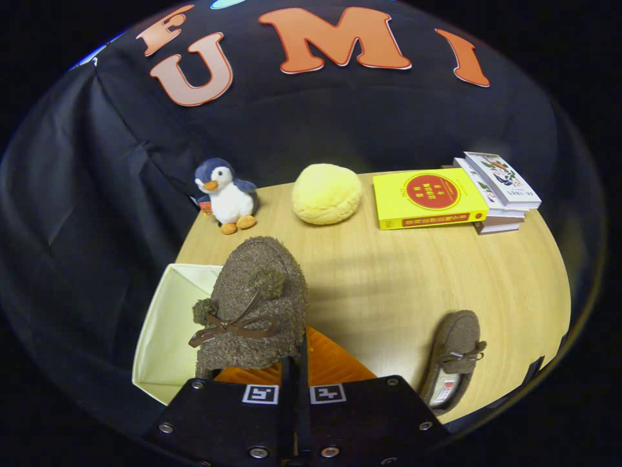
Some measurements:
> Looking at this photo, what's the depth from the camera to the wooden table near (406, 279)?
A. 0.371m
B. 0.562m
A. 0.371m
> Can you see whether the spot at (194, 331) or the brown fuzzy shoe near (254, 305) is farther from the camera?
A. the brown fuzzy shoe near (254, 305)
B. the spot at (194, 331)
B. the spot at (194, 331)
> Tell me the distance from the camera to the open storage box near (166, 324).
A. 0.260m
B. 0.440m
A. 0.260m
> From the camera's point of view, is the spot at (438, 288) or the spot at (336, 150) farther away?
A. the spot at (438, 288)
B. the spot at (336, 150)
B. the spot at (336, 150)
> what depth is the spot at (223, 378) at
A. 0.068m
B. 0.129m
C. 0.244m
A. 0.068m
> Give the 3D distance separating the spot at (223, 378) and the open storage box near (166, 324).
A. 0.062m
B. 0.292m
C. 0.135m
B. 0.292m
